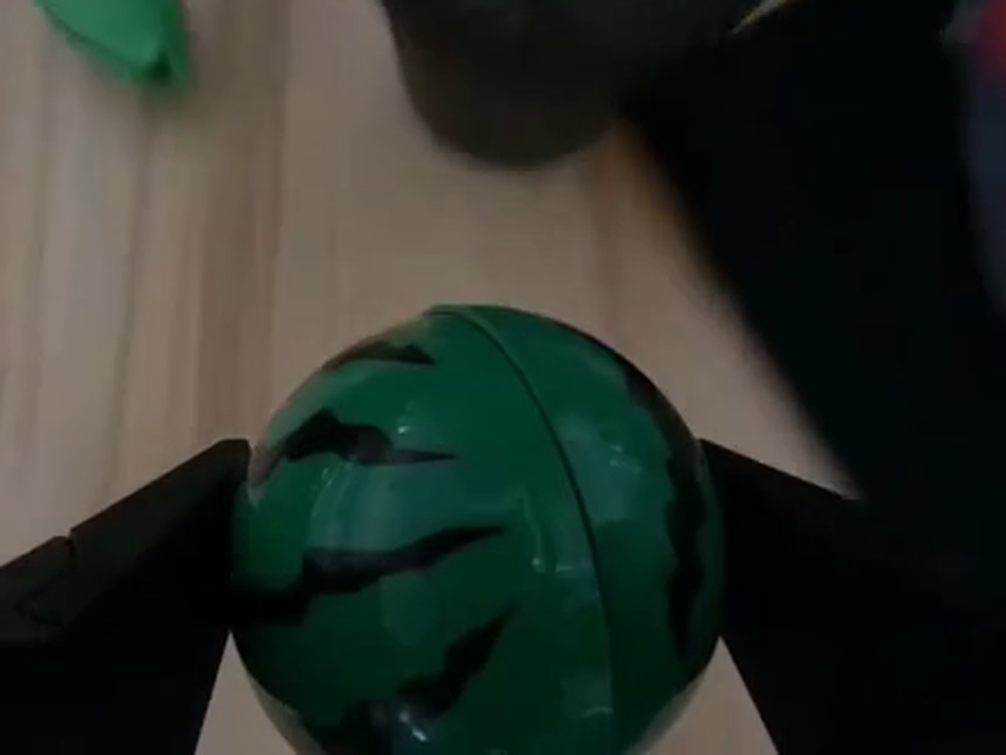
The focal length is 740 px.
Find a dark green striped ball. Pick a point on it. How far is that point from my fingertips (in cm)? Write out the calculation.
Where the fingertips would meet: pixel (469, 480), depth ≈ 11.0 cm
Dark green striped ball: pixel (468, 532), depth ≈ 7.1 cm
Ahead = object depth − fingertip depth = 7.1 − 11.0 = -3.9 cm
Right of the fingertips ≈ -0.4 cm
Down from the fingertips ≈ -0.2 cm
Total distance = √(ahead² + right² + down²) = √((-3.9)² + (-0.4)² + (-0.2)²) = 3.9 cm
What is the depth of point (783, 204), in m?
0.26
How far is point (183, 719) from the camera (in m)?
0.08
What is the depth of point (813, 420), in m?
0.25
